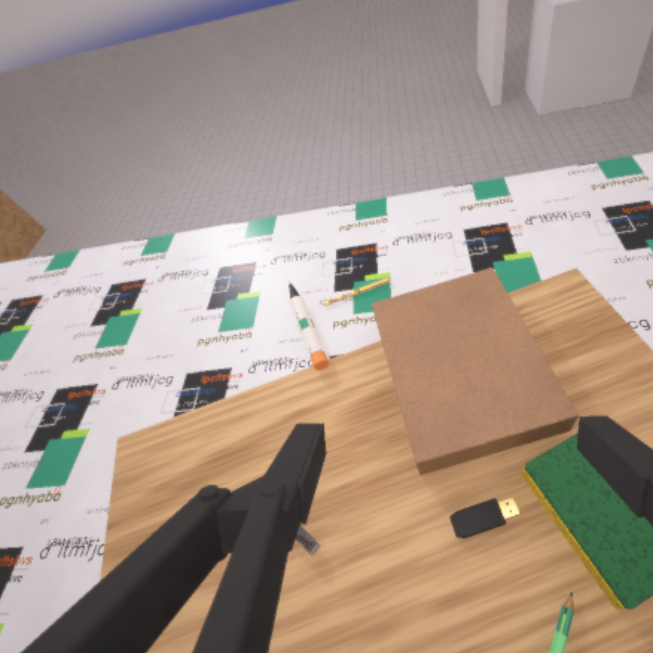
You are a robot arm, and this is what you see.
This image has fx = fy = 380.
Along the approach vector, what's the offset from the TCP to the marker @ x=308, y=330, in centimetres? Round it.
27cm.
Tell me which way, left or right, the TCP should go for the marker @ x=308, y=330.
Left.
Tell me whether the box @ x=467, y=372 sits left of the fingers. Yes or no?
No.
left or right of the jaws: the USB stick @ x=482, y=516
Right.
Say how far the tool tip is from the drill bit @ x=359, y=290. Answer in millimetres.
324mm.
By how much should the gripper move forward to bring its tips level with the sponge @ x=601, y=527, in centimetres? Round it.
9cm.
